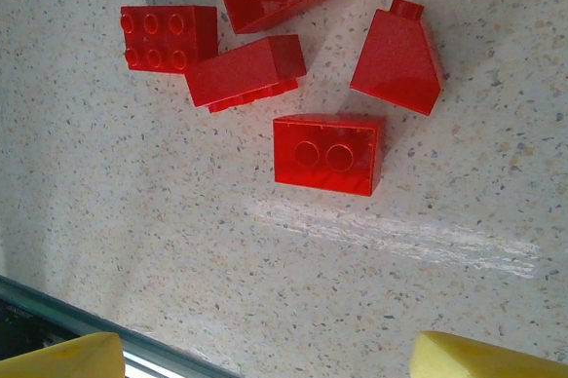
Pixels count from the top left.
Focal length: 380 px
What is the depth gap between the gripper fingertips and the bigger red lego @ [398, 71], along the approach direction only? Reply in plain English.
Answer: The fingertips would come level with the bigger red lego @ [398, 71] after a forward move of 3.0 inches.
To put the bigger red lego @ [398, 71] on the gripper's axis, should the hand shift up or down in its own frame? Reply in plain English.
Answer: In the gripper frame, pointing straight at the bigger red lego @ [398, 71] requires the gripper to move up.
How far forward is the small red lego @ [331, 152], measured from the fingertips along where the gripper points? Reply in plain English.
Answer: Counting only the direction the gripper points, the small red lego @ [331, 152] is ahead of the jaw tips by 3.8 inches.
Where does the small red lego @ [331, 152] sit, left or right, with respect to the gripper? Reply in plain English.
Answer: With the gripper as reference, the small red lego @ [331, 152] sits to the right.
